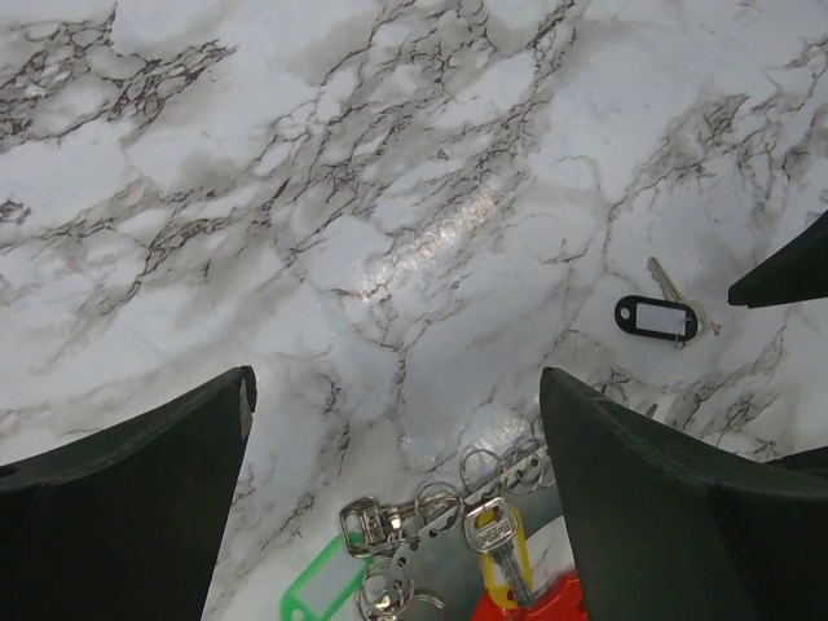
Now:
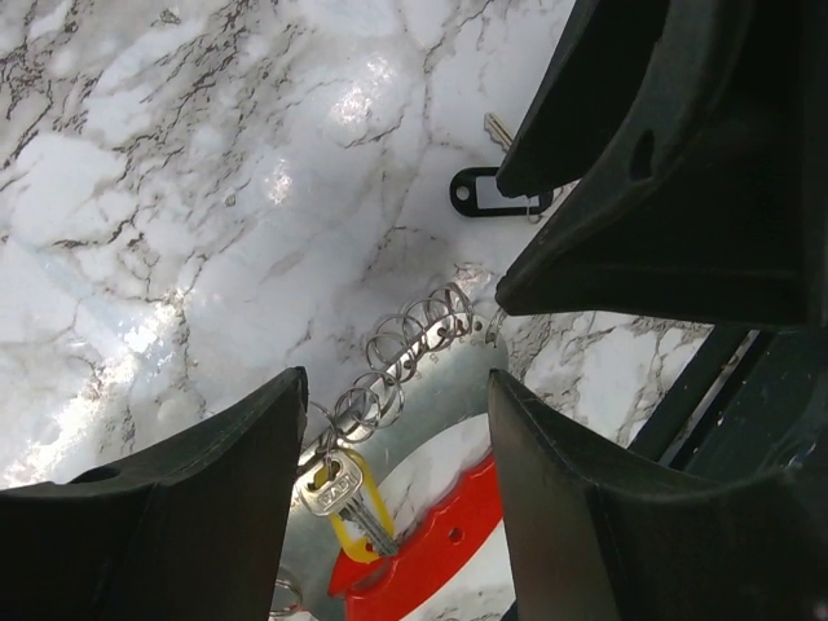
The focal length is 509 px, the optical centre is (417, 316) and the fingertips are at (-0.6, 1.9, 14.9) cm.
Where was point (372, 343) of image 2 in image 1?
[539, 417]
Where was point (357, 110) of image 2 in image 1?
[556, 237]
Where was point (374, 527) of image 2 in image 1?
[517, 577]
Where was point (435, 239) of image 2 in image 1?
[598, 345]
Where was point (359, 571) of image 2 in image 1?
[496, 615]
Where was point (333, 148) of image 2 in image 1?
[534, 261]
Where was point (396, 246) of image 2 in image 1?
[568, 344]
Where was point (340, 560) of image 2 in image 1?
[483, 600]
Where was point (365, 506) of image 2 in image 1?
[514, 555]
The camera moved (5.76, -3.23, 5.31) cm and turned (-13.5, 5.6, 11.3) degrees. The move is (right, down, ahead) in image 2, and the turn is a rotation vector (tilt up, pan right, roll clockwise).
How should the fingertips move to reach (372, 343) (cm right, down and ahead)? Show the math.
Match in image 1: (539, 417)
Lens distortion: small
With the camera's turn undone = (539, 417) rotated by (13.5, -5.6, -11.3) degrees = (491, 276)
Disparity in x = 491 − 372 = 119 px
Pixels from centre = 491 − 417 = 74 px
Depth = (focal length × move right − pixels from centre × move ahead) / disparity = (509 × 5.76 − 74 × 5.31) / 119 = (2931.84 − 392.94) / 119 = 2538.9 / 119 = 21.3 cm
Right of the camera = (x − centre x) × depth / focal length = (372 − 417) × 21.3 / 509 = -1.9 cm
Down from the camera = (y − centre y) × depth / focal length = (343 − 316) × 21.3 / 509 = 1.1 cm
Offset = (right, down, depth) − fingertips = (-1.9, 1.1, 21.3) − (-0.6, 1.9, 14.9) = (-1.3, -0.8, 6.4) cm
If I closed now, would that point be between the fingertips? no
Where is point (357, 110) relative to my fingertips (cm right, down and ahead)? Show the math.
Match in image 1: (556, 237)
Lens distortion: small
With the camera's turn undone = (556, 237) rotated by (13.5, -5.6, -11.3) degrees = (481, 88)
Disparity in x = 481 − 357 = 124 px
Pixels from centre = 481 − 417 = 64 px
Depth = (focal length × move right − pixels from centre × move ahead) / disparity = (509 × 5.76 − 64 × 5.31) / 124 = (2931.84 − 339.84) / 124 = 2592 / 124 = 20.9 cm
Right of the camera = (x − centre x) × depth / focal length = (357 − 417) × 20.9 / 509 = -2.5 cm
Down from the camera = (y − centre y) × depth / focal length = (110 − 316) × 20.9 / 509 = -8.5 cm
Offset = (right, down, depth) − fingertips = (-2.5, -8.5, 20.9) − (-0.6, 1.9, 14.9) = (-1.9, -10.4, 6.0) cm
If I closed now, would that point be between the fingertips? no
